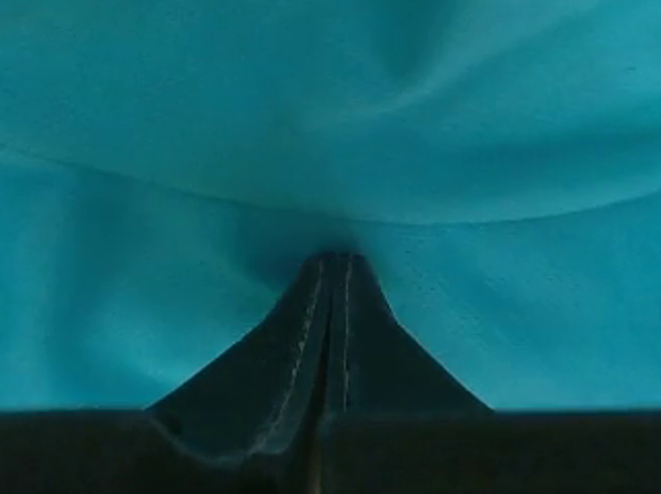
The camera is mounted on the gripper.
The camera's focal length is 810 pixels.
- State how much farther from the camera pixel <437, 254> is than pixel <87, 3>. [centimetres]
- 3.7 cm.
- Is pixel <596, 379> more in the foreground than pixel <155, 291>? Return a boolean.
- False
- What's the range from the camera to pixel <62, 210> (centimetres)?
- 14.8 cm.
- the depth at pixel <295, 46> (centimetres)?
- 13.8 cm.
